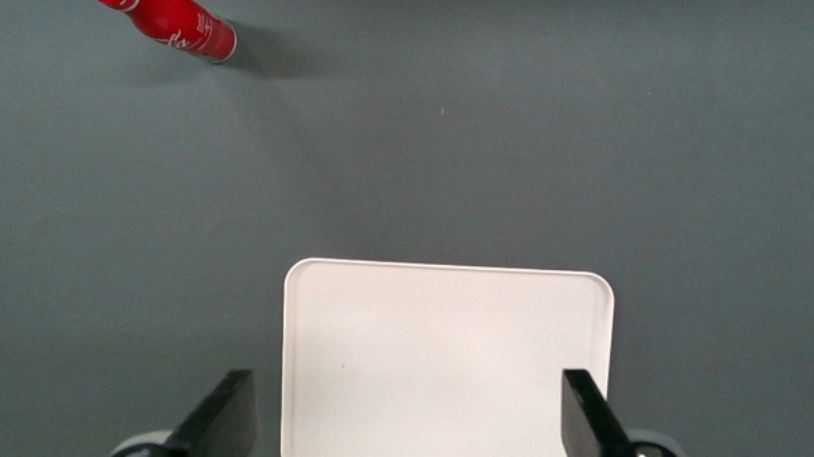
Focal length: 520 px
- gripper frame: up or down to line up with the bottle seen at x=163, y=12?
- up
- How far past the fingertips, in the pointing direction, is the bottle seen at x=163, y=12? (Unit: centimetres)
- approximately 31.5 cm
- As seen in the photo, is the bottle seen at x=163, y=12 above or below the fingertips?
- above
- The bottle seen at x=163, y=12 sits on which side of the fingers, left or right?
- left
